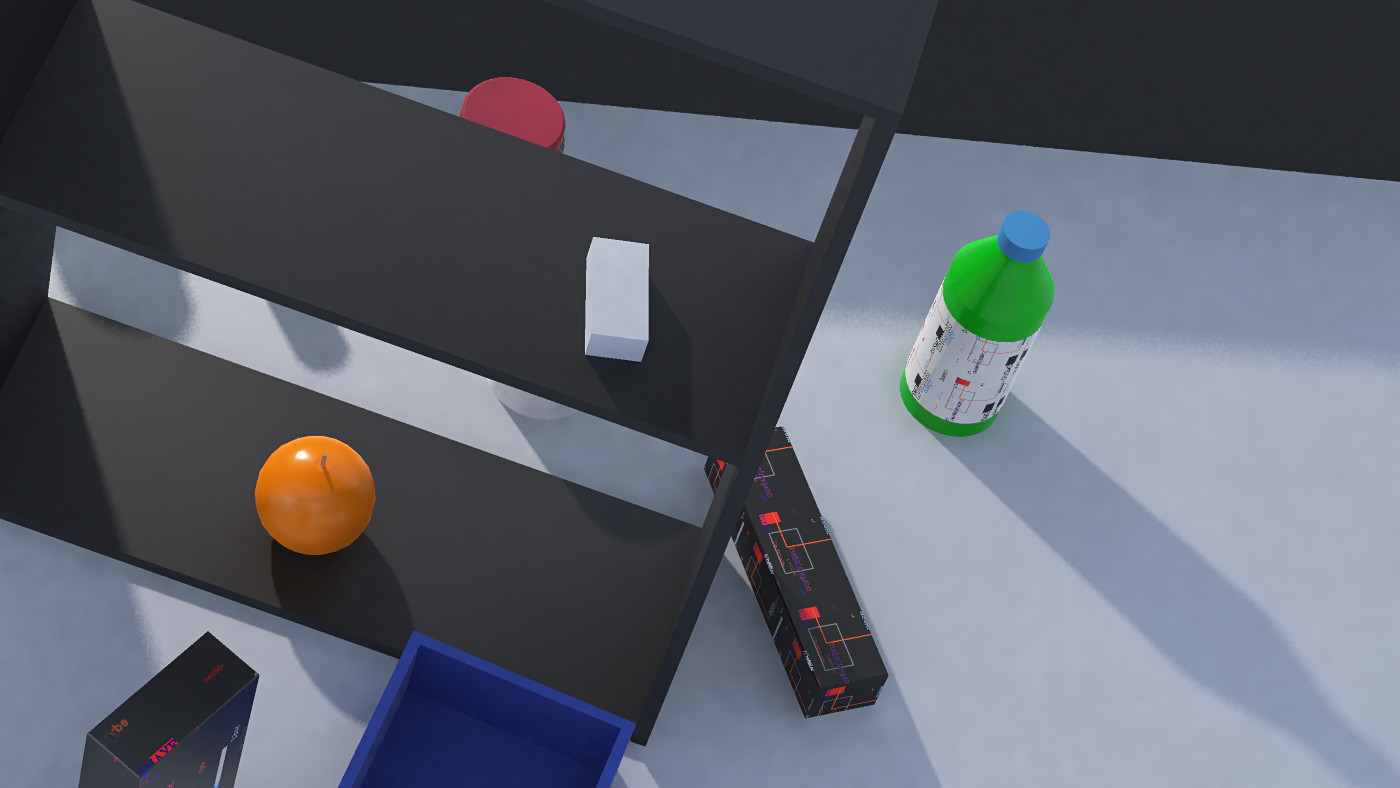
The photo places the bottle at <980, 329> at a depth of 2.23 meters.
The block at <617, 299> sits 1.91 meters from the camera.
The distance between the lens and pixel <1380, 198> is 2.52 meters.
The range from the camera to the box at <803, 587> is 2.18 meters.
